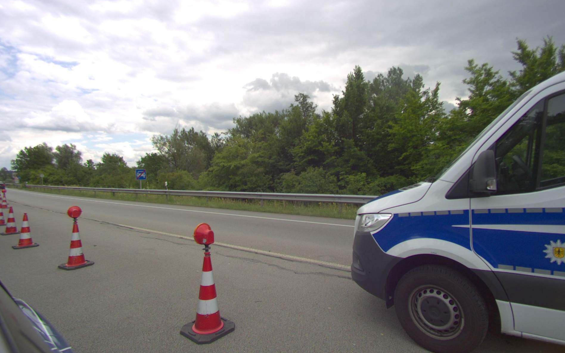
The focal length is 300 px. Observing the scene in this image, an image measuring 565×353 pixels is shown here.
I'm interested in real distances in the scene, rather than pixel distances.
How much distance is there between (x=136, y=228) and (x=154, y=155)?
143 ft

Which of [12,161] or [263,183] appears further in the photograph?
[12,161]

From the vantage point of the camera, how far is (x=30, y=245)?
6588 millimetres

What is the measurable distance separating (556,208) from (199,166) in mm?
55119

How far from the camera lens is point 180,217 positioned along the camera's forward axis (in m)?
11.6

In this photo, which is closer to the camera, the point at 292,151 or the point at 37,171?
the point at 292,151

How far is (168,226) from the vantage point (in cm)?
932

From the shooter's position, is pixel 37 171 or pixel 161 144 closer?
pixel 161 144

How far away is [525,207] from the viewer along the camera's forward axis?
6.90ft

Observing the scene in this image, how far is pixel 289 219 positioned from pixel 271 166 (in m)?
11.2

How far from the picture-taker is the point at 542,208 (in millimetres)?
2082

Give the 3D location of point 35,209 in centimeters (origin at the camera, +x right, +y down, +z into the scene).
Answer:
(-1343, 173, 1587)

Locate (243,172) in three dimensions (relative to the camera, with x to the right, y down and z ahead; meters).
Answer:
(-2.58, -0.26, 19.40)

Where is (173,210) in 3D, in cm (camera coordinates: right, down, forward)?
(-532, 159, 1437)

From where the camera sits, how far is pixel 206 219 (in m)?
10.7

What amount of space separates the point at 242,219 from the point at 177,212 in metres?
4.05

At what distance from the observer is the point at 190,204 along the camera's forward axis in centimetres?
1610

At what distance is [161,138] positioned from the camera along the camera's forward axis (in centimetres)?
4879

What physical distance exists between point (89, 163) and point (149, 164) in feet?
95.6

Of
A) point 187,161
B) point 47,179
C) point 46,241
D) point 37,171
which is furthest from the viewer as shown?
point 37,171

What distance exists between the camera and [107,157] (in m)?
59.5

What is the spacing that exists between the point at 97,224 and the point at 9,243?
3.26m

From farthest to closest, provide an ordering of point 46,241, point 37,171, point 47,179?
1. point 37,171
2. point 47,179
3. point 46,241
